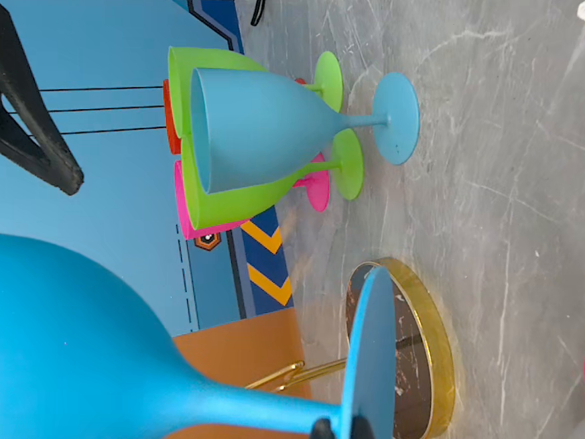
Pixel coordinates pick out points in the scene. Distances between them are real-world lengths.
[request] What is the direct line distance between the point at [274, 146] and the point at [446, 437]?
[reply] 0.27 metres
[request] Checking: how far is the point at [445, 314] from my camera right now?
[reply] 0.35 metres
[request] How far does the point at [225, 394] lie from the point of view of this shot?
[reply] 0.11 metres
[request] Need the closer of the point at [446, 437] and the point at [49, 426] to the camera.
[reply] the point at [49, 426]
